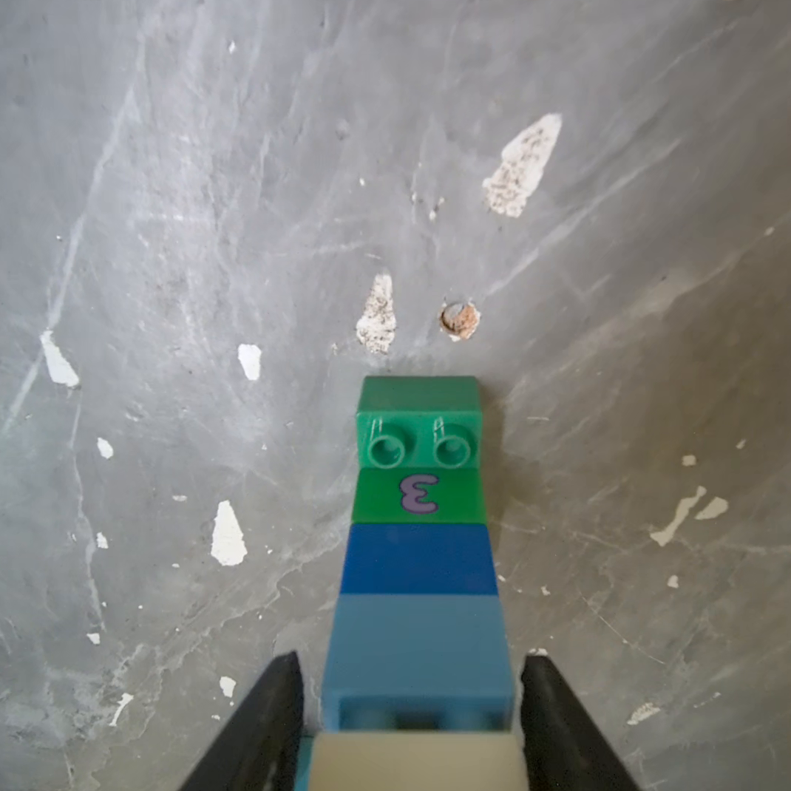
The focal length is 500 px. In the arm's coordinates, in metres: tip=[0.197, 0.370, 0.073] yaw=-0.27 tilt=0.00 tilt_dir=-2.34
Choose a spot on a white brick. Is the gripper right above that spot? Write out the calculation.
White brick: at (413, 783)
Going straight down, the gripper lands at: (404, 471)
Error right in the image ~ 0.001 m
Error up in the image ~ 0.015 m (measured parallel to the ground, though from here the point appears below the landing spot)
Image right, in the arm's axes = (cos(yaw), sin(yaw)) = (cos(-0.27), sin(-0.27)) = (0.964, -0.267)
Image up, in the arm's axes = (-sin(yaw), cos(yaw)) = (0.267, 0.964)
Move = error right * image right + error up * image up = 0.001 * (0.964, -0.267) + 0.015 * (0.267, 0.964) = (0.005, 0.014) m
New position = tip + move = (0.197, 0.370) + (0.005, 0.014) = (0.202, 0.384) m
Length of the move = sqrt(0.005**2 + 0.014**2) = 0.015 m
Lined up (within 0.02 m)? 0.015 < 0.02, so yes
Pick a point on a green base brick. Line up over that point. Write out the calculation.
Green base brick: at (419, 421)
Going straight down, the gripper lands at: (404, 471)
Error right in the image ~ 0.003 m
Error up in the image ~ 0.030 m
Image right, in the arm's axes = (cos(yaw), sin(yaw)) = (cos(-0.27), sin(-0.27)) = (0.964, -0.267)
Image up, in the arm's axes = (-sin(yaw), cos(yaw)) = (0.267, 0.964)
Move = error right * image right + error up * image up = 0.003 * (0.964, -0.267) + 0.030 * (0.267, 0.964) = (0.011, 0.028) m
New position = tip + move = (0.197, 0.370) + (0.011, 0.028) = (0.208, 0.398) m
Length of the move = sqrt(0.011**2 + 0.028**2) = 0.030 m
Lined up to begin with (within 0.02 m)? 0.030 >= 0.02, so no
